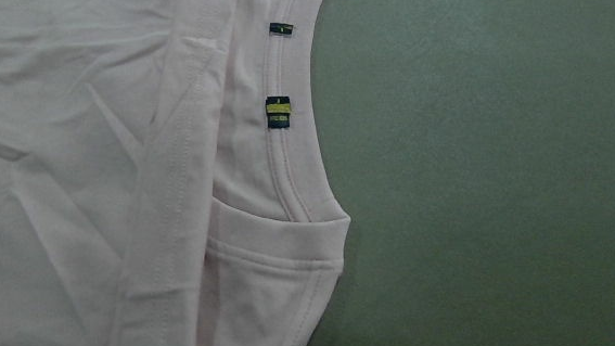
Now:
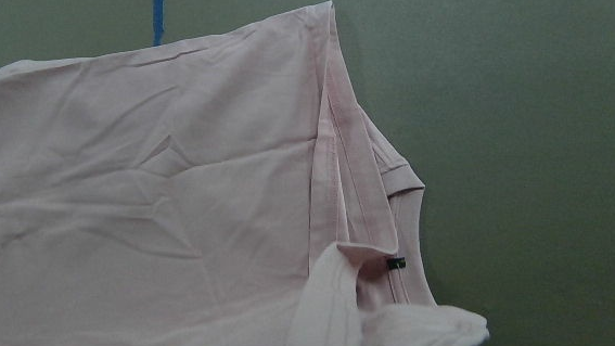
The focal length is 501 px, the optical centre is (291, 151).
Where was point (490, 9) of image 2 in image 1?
[552, 114]
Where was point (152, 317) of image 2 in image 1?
out of view
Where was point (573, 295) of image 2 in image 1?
out of view
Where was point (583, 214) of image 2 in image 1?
out of view
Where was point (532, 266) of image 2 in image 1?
out of view
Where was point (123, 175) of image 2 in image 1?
out of view
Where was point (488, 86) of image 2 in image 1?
[542, 246]
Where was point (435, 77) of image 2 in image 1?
[451, 216]
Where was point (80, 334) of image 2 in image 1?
out of view
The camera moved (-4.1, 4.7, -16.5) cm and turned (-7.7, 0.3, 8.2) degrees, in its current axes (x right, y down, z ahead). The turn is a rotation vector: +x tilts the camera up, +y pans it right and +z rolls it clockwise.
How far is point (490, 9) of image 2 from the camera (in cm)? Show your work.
Match in image 1: (552, 114)
Lens distortion: small
With the camera's turn undone = (552, 114) rotated by (7.7, -0.3, -8.2) degrees = (542, 8)
Parallax in x = 542 - 490 = 52 px
Pixels from centre = 542 - 291 = 251 px
Depth = (focal length * move right - pixels from centre * move ahead) / parallax = (501 * (-4.1) - 251 * (-16.5)) / 52 = (-2054.1 - (-4141.5)) / 52 = 2087.4 / 52 = 40.1 cm
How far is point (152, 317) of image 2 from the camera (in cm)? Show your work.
Match in image 1: out of view, so can't triangulate
Depth ~ 36.1 cm
